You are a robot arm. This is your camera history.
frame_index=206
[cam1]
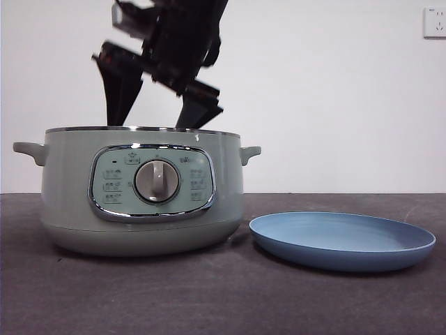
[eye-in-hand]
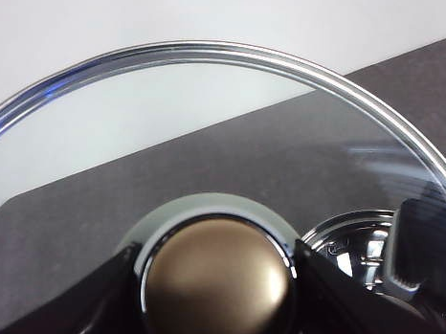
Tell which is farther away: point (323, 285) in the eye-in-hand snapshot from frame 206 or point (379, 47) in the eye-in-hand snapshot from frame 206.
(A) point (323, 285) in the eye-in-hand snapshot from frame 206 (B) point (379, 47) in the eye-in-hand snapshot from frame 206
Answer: (B) point (379, 47) in the eye-in-hand snapshot from frame 206
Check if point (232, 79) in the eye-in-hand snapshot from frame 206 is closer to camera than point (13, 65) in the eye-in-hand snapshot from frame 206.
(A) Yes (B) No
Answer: (B) No
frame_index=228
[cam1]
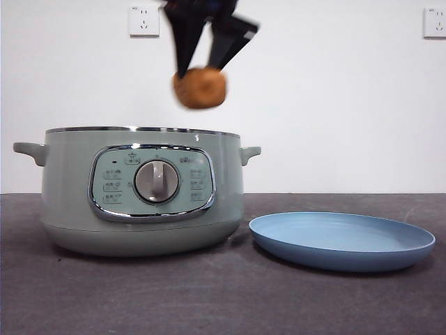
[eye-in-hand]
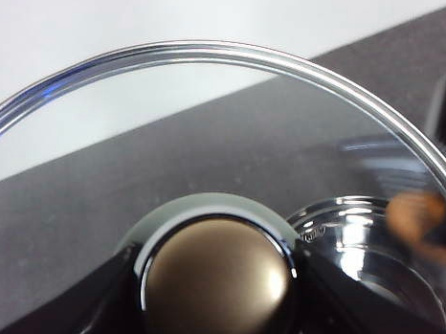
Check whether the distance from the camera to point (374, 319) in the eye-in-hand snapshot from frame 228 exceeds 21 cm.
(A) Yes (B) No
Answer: (B) No
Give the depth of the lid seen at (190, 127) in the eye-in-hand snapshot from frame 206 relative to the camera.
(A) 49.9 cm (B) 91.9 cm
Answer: (B) 91.9 cm
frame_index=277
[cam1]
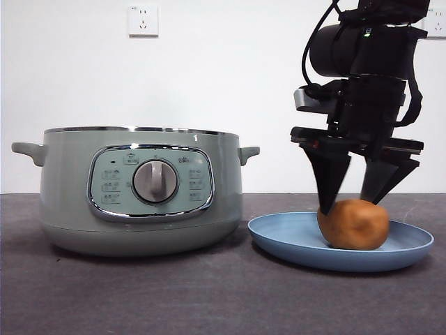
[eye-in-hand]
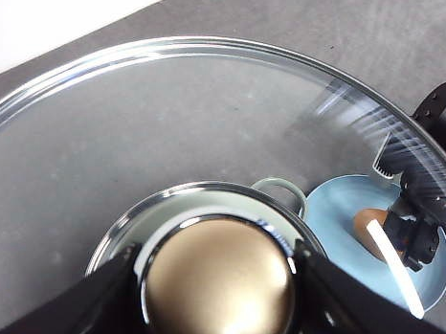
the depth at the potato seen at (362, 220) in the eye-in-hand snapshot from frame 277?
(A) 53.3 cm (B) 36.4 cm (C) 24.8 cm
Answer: (A) 53.3 cm
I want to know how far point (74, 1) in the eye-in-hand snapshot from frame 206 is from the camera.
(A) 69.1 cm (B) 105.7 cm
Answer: (A) 69.1 cm
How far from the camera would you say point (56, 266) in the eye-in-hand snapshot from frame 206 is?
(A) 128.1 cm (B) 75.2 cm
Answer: (B) 75.2 cm
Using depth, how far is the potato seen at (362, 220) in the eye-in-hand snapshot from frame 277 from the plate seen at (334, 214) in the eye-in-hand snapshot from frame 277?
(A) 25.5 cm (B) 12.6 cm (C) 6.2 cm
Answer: (C) 6.2 cm
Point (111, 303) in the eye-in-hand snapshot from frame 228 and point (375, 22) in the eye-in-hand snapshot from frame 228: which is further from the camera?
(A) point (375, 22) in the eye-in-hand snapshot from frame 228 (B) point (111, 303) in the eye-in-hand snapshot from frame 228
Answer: (A) point (375, 22) in the eye-in-hand snapshot from frame 228
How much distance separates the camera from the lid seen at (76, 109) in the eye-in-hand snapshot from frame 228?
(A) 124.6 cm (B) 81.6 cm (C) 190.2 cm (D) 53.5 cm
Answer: (B) 81.6 cm
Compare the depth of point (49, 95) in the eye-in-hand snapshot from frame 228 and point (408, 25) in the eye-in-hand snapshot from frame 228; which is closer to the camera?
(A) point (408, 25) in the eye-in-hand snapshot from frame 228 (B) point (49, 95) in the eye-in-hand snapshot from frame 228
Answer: (B) point (49, 95) in the eye-in-hand snapshot from frame 228
